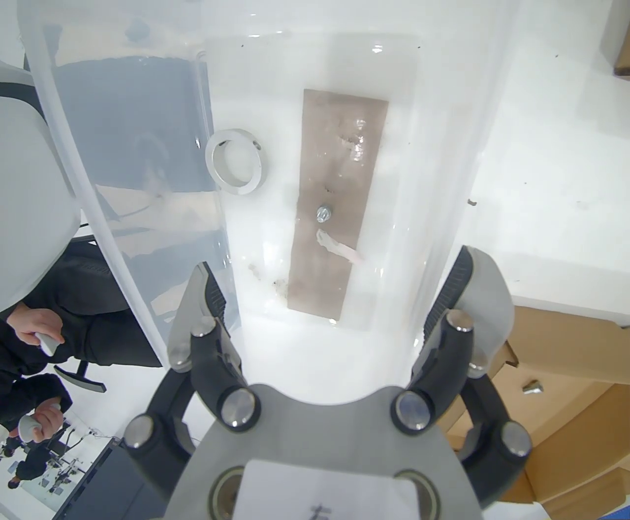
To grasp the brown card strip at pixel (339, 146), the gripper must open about 58 millimetres.
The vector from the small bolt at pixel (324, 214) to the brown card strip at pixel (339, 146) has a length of 56 millimetres.
